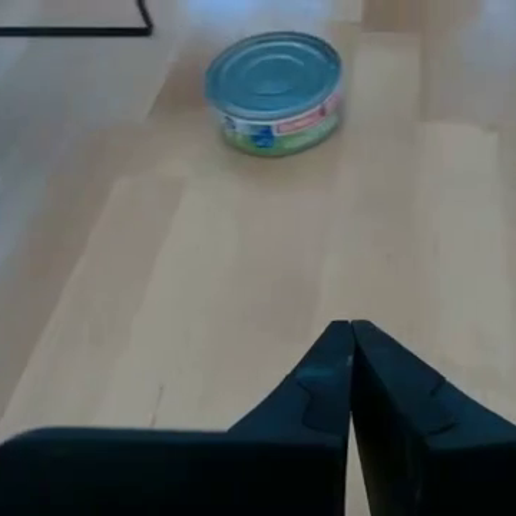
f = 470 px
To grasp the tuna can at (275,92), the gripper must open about 8 cm.
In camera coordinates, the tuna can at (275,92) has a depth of 27 cm.
